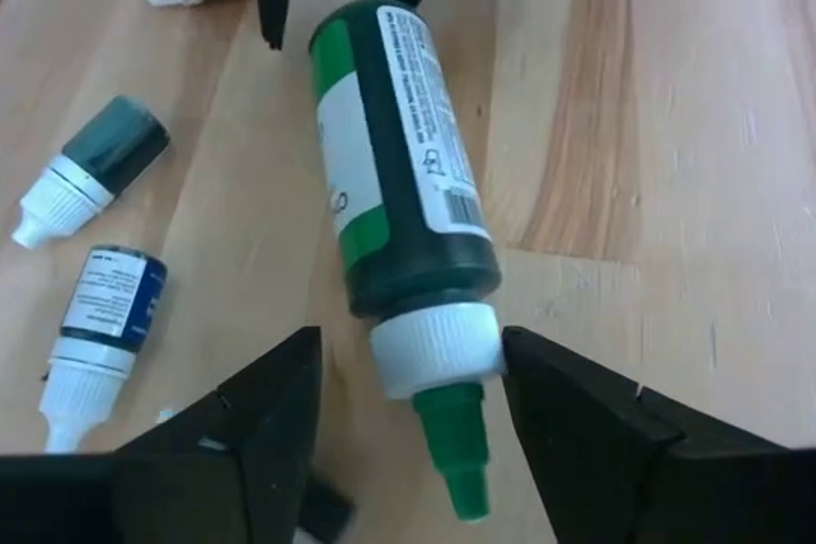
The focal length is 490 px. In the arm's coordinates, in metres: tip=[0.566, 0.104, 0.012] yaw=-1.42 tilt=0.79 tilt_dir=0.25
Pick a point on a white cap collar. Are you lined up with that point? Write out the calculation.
White cap collar: at (442, 346)
Going straight down, the gripper lands at: (423, 353)
Offset right in the picture ≈ 0.004 m
Offset up in the picture ≈ -0.003 m
Picture right, in the arm's axes = (cos(yaw), sin(yaw)) = (cos(-1.42), sin(-1.42)) = (0.150, -0.989)
Picture up, in the arm's axes = (-sin(yaw), cos(yaw)) = (0.989, 0.150)
Move = offset right × picture right + offset up × picture up = 0.004 × (0.150, -0.989) + (-0.003) × (0.989, 0.150) = (-0.002, -0.004) m
Goal = tip + move = (0.566, 0.104) + (-0.002, -0.004) = (0.564, 0.100) m
Length of the move = √((-0.002)² + (-0.004)²) = 0.004 m
Lined up (within 0.02 m)? 0.004 < 0.02, so yes
